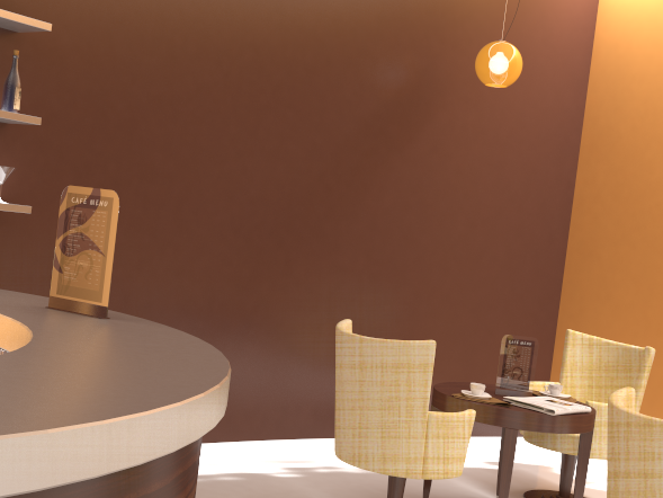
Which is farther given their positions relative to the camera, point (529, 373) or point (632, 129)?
point (632, 129)

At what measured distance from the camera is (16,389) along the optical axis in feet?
6.19

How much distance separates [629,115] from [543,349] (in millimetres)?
1821

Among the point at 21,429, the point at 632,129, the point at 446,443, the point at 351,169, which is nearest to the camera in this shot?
the point at 21,429

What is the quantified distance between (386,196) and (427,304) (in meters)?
0.84

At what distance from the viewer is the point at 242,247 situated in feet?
19.8

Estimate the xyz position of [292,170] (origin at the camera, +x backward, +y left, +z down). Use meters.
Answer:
(-6.21, 0.25, -0.49)

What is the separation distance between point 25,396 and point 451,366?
216 inches

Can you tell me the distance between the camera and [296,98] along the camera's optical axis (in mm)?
6185

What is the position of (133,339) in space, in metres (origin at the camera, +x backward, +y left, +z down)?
(-2.79, 0.56, 0.25)

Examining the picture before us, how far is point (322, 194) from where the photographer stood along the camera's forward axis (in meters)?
6.37

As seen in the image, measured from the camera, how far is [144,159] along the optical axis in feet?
18.1

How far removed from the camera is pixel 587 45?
7.50m

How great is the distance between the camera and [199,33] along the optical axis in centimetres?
568

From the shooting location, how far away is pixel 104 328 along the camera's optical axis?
9.69 ft

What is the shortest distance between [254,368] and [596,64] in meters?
3.48

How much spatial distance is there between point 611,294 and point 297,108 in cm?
266

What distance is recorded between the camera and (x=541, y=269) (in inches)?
293

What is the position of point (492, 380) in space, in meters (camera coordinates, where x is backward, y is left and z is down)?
(-7.30, -1.17, 0.96)

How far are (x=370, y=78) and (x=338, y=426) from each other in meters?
2.55

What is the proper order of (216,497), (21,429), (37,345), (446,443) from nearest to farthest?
1. (21,429)
2. (37,345)
3. (446,443)
4. (216,497)

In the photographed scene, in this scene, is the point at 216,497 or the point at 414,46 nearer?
the point at 216,497
